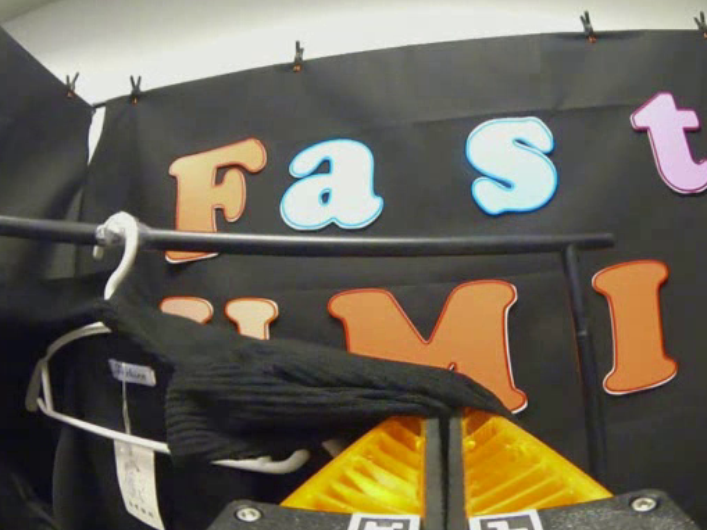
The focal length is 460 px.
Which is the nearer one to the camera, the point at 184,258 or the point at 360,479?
the point at 360,479

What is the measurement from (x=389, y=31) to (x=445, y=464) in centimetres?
193.9

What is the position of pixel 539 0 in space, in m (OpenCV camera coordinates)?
(0.816, -1.347, 1.540)

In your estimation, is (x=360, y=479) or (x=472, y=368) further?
(x=472, y=368)

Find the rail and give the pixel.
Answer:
(318, 240)

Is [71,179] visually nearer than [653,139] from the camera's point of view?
No

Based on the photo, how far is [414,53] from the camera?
3.334 ft

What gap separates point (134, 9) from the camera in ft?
6.06

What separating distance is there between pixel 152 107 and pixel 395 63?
764mm

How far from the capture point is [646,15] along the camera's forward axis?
141.4 centimetres

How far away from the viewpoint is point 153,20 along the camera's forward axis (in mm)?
1825

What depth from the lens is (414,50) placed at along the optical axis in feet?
3.35

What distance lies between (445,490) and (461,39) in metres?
1.18

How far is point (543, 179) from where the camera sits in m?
0.85

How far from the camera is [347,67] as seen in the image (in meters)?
1.05

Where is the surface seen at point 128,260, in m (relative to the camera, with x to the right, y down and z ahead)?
(-0.171, 0.004, 0.308)

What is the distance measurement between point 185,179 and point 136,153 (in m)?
0.24

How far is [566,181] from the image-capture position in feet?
2.74
